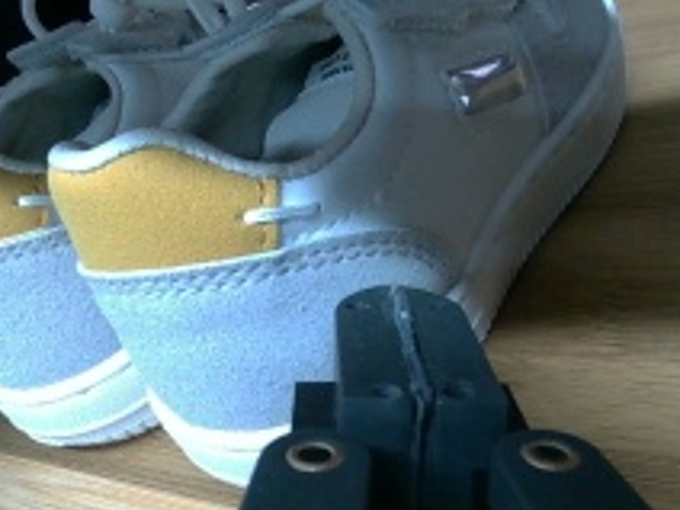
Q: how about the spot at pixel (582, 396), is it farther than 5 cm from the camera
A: Yes.
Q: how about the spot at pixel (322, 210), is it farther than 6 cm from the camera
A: Yes.
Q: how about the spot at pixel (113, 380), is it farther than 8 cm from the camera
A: Yes.
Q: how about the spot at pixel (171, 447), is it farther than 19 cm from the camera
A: No.
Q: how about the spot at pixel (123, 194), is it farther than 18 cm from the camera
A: No.
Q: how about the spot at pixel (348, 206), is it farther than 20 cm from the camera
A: No.
